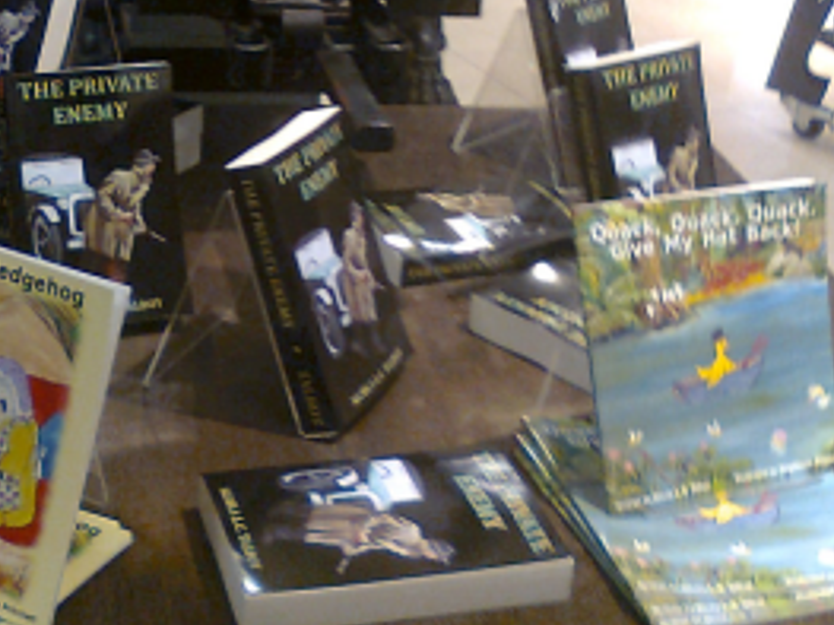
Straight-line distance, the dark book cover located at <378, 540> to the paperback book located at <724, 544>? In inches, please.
8.6 inches
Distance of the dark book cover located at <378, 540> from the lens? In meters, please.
1.172 meters
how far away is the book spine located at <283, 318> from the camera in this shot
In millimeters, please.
1299 millimeters
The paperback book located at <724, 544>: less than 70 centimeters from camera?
no
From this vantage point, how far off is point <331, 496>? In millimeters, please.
1205 millimeters
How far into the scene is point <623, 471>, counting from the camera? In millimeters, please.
1227 millimeters
